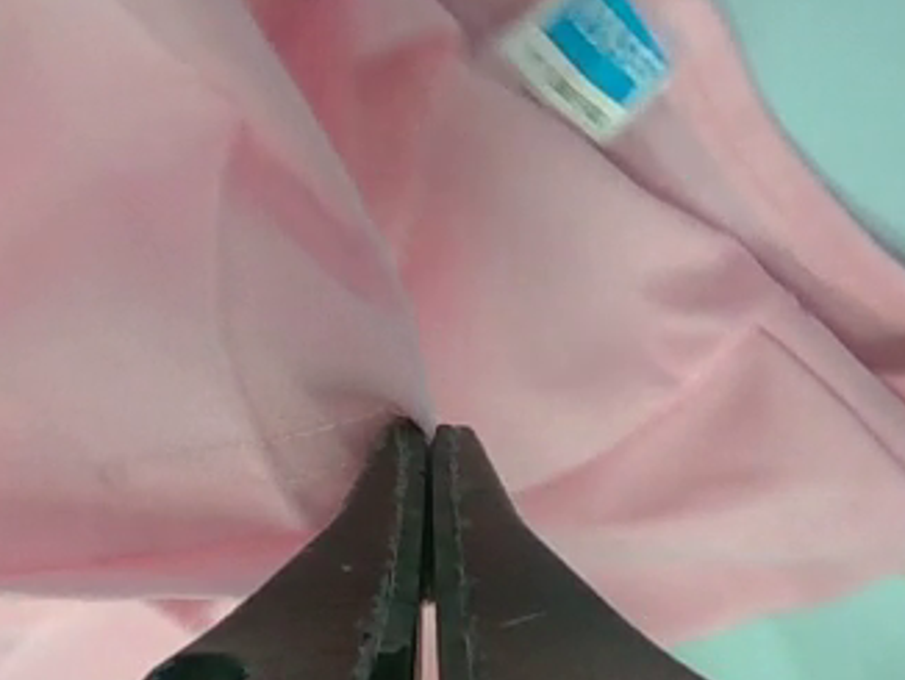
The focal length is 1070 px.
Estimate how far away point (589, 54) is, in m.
0.185
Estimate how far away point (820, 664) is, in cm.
24.9
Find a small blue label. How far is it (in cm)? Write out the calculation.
Pixel: (587, 48)
Endpoints: (543, 1), (642, 113)
Size in the image = √((642 − 543)² + (113 − 1)²) = 149 px
Physical size ≈ 2.6 cm
Distance = focal length × physical size / size in the image = 1070 × 2.6 / 149 = 18.7 cm
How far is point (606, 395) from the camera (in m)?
0.215
